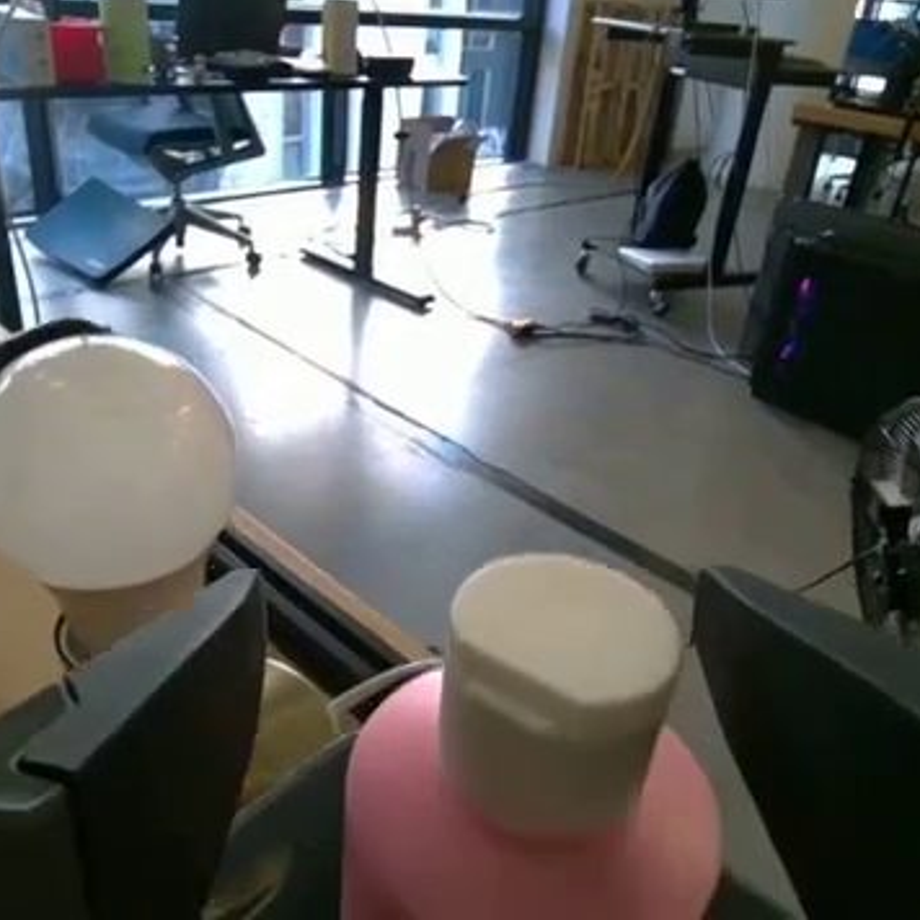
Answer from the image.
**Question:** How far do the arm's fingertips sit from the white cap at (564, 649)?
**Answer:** approximately 1.8cm

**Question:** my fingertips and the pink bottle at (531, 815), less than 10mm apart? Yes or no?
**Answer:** no

